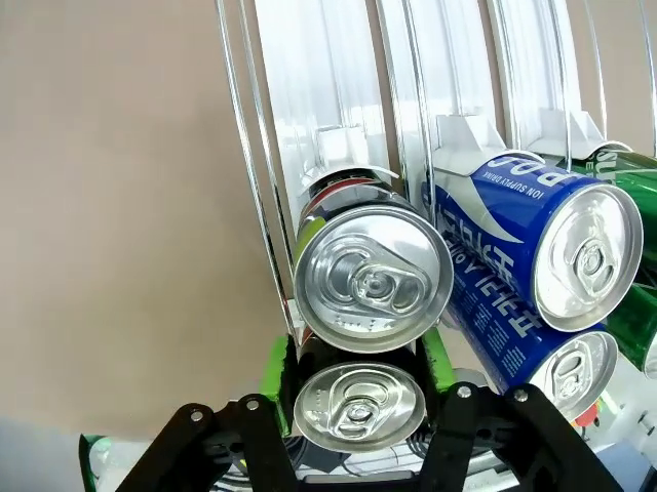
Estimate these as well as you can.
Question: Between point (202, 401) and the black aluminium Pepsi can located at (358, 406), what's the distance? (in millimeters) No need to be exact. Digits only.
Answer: 218

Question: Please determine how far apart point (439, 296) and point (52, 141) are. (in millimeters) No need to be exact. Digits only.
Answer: 272

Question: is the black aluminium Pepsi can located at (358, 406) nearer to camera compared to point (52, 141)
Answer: yes

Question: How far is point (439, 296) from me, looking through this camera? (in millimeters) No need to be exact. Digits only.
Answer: 112

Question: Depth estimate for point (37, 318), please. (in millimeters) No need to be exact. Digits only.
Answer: 254

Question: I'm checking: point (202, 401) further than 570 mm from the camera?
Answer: no

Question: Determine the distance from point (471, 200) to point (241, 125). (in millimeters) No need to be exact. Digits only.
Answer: 142

